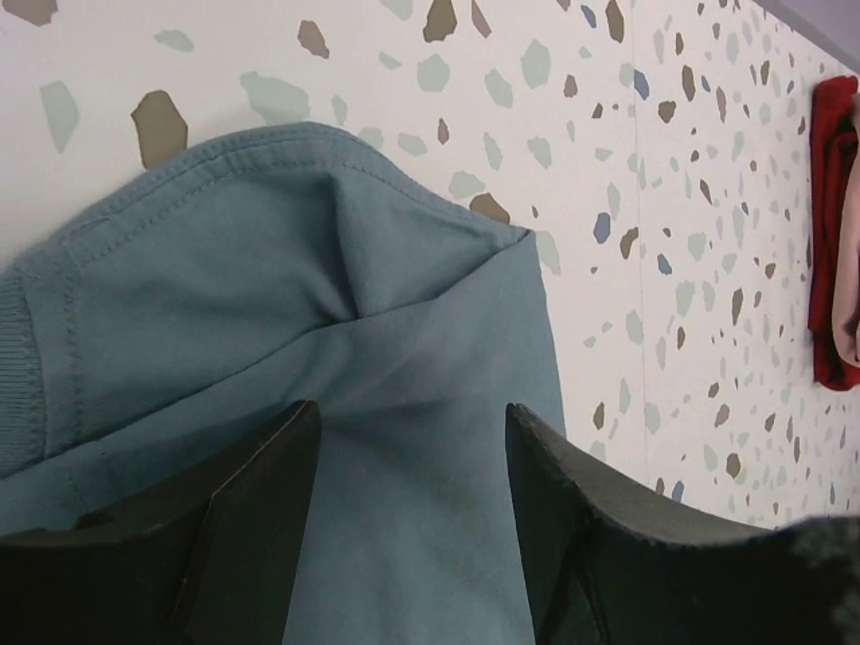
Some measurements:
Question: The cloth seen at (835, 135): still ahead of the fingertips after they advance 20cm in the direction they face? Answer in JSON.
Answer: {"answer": true}

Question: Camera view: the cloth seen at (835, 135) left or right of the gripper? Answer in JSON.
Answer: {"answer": "right"}

